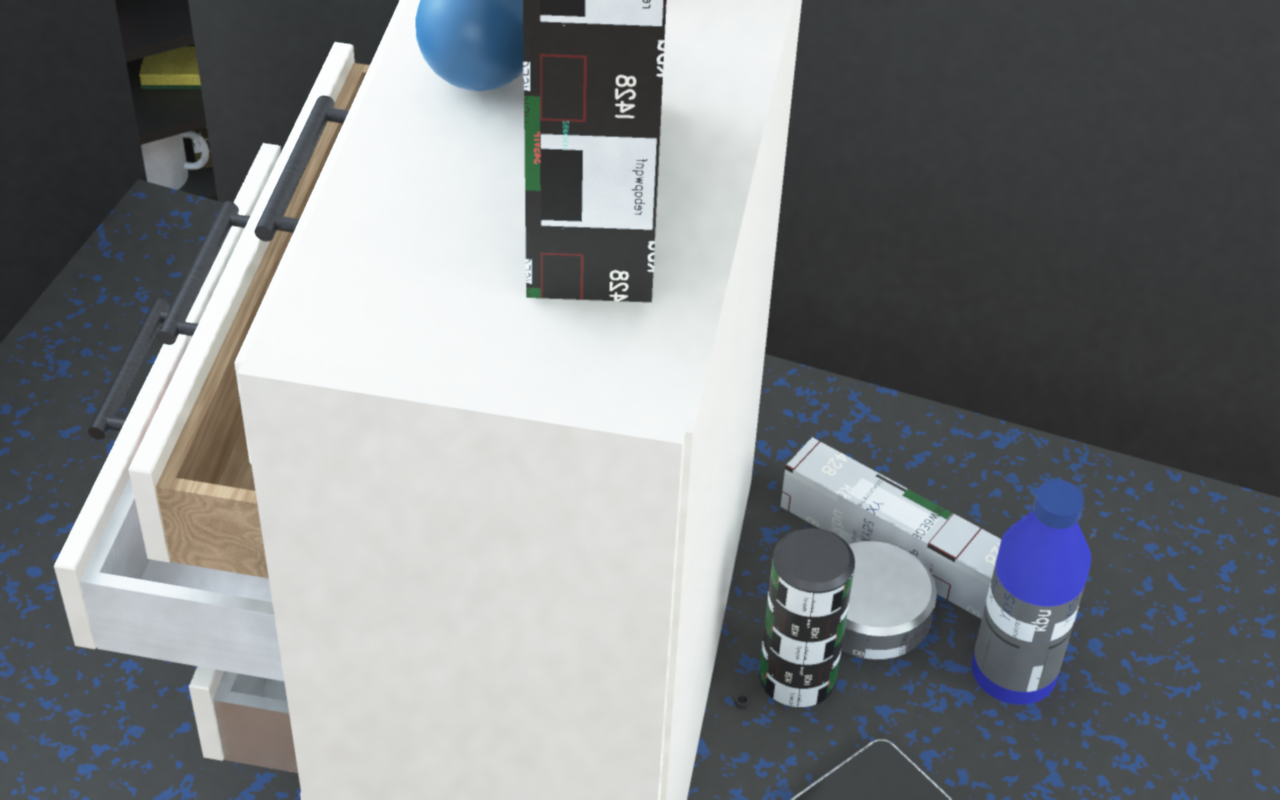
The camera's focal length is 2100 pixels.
> Which of pixel (1027, 631) and pixel (521, 179) is at the front, depth-wise?
Of pixel (1027, 631) and pixel (521, 179), nearest the camera position is pixel (521, 179).
> Is pixel (1023, 549) or pixel (191, 541) the nearer one?
Pixel (1023, 549) and pixel (191, 541) differ in depth, and the closer of them is pixel (191, 541).
> Estimate how far the bottle at (1033, 598) lies from pixel (265, 758) in the physical scene. [feet]
The straight-line distance between pixel (265, 758) and the bottle at (1033, 598) is 1.6ft.
